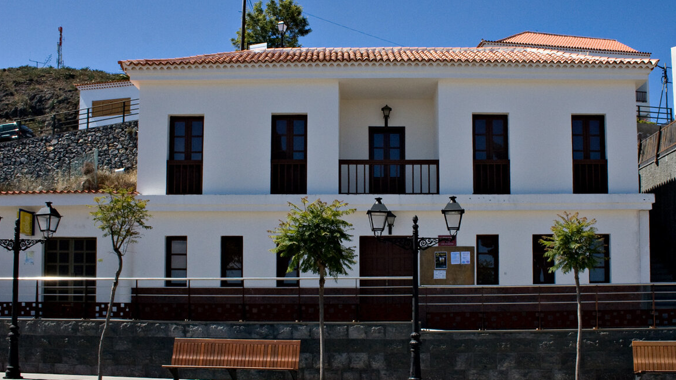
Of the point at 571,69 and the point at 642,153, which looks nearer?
the point at 571,69

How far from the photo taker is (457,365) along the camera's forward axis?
1324cm

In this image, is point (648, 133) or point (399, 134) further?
point (648, 133)

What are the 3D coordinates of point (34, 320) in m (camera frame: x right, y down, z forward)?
(-6.58, 2.84, 14.51)

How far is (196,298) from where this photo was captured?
15629mm

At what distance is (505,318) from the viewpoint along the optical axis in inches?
581

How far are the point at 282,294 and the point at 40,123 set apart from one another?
43.5 meters

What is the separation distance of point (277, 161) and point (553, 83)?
23.6 ft

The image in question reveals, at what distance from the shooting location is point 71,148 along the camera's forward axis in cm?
2767

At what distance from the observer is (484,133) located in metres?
16.4

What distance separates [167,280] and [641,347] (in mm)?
9706

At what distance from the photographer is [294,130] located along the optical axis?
16.7 metres

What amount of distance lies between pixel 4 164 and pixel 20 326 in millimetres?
15593

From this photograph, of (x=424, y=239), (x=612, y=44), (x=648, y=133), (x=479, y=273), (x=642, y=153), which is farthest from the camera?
(x=612, y=44)

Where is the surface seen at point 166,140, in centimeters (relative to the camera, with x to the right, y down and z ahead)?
(-430, -125, 1665)

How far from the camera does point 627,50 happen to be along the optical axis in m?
36.9

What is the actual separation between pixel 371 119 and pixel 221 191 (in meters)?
4.58

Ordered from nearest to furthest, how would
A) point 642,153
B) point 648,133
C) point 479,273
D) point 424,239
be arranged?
point 424,239, point 479,273, point 642,153, point 648,133

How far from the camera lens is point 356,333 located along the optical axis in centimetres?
1331

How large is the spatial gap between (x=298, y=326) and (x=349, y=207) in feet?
12.0

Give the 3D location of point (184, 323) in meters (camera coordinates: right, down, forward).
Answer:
(-3.19, 2.79, 13.83)

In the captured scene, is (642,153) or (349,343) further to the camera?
(642,153)

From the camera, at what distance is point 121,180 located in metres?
23.8
